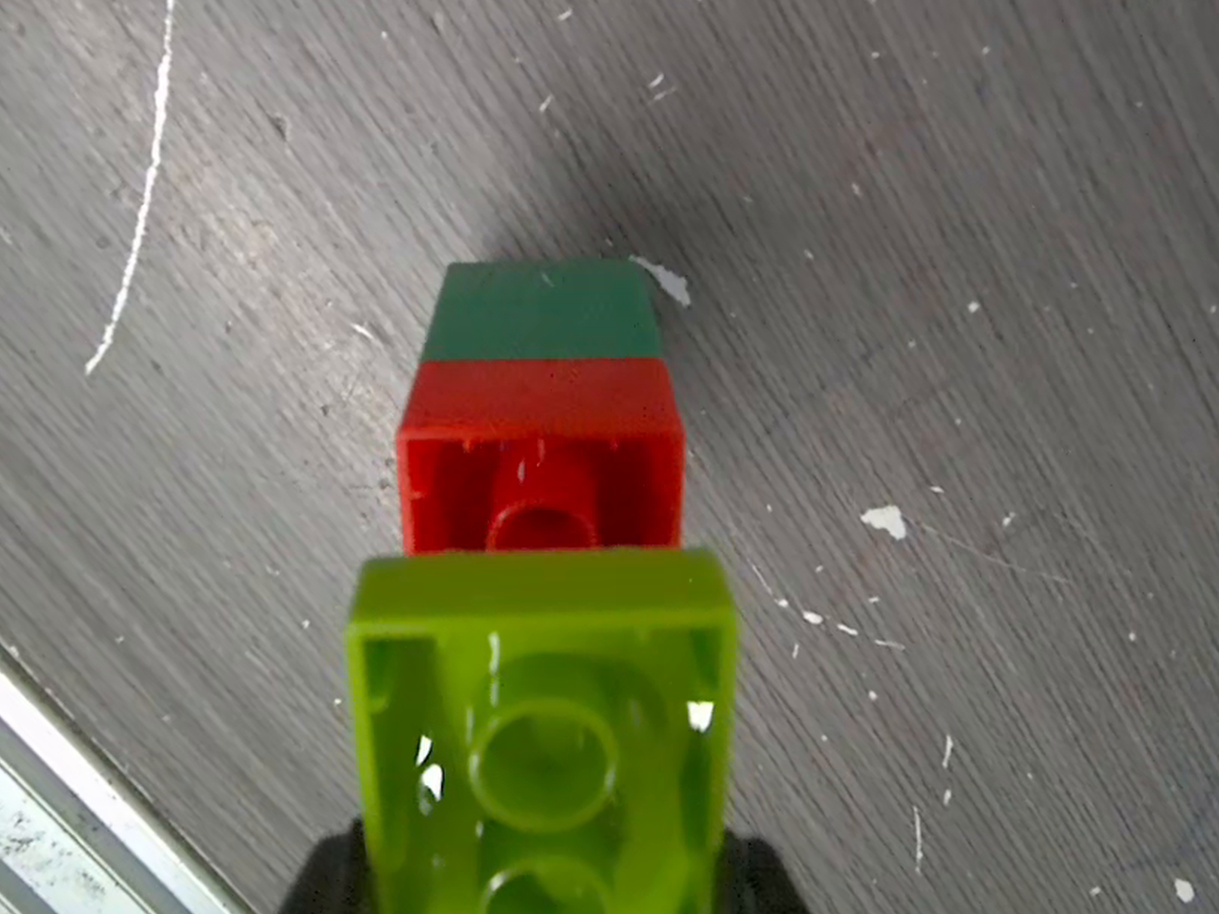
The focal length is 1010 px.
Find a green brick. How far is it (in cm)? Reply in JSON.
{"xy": [531, 664], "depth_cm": 8.0}
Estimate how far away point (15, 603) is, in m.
0.23
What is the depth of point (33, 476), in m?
0.22
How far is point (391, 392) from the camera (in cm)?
21.6
